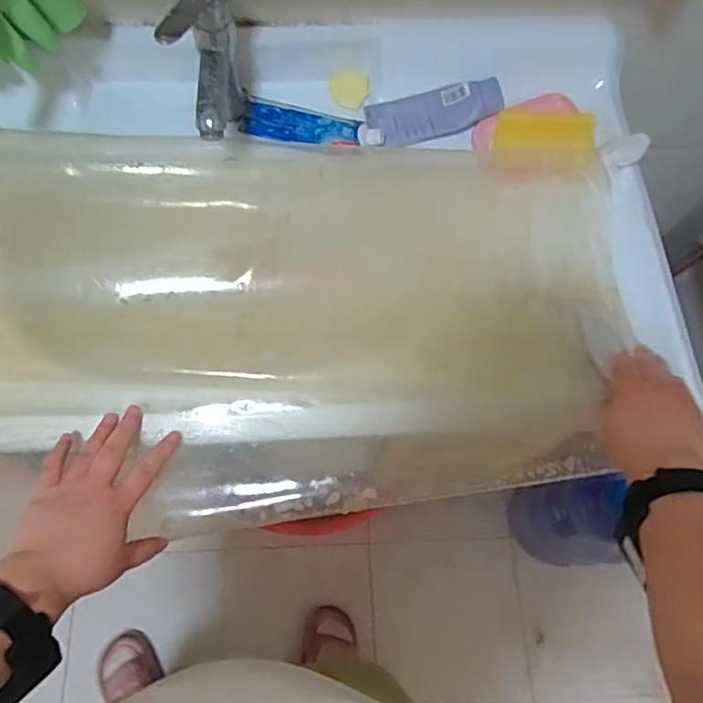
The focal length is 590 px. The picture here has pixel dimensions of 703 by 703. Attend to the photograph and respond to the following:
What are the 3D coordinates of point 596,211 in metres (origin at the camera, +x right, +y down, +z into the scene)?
(0.259, -0.148, 0.619)

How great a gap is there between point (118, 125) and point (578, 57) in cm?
55.3

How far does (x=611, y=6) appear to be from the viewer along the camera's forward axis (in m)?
0.697

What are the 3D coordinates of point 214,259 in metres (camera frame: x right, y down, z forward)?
(-0.138, -0.092, 0.589)

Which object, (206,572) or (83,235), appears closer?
(83,235)

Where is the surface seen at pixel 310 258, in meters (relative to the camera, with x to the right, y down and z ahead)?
(-0.041, -0.093, 0.588)

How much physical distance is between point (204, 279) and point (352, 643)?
0.837 metres

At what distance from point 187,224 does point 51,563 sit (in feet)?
1.066

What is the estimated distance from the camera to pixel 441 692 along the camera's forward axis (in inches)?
45.63

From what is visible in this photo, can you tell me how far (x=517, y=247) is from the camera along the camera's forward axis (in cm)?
62.0

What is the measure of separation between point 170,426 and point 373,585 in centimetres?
80.4

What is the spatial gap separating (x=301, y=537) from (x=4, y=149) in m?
0.899

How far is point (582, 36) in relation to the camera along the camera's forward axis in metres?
0.669

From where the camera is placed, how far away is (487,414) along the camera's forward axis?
0.583 meters

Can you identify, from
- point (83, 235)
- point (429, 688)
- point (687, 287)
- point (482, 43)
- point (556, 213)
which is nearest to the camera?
point (83, 235)

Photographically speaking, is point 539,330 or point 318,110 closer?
point 539,330

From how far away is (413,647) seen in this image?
3.884 ft

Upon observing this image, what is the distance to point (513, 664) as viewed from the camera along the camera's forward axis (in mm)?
1163

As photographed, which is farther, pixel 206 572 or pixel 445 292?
pixel 206 572

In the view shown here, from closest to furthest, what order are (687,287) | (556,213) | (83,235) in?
1. (83,235)
2. (556,213)
3. (687,287)

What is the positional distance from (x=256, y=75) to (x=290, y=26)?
0.066 m

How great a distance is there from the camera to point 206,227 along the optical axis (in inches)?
23.00

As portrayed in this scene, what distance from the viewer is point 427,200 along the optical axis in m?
0.600
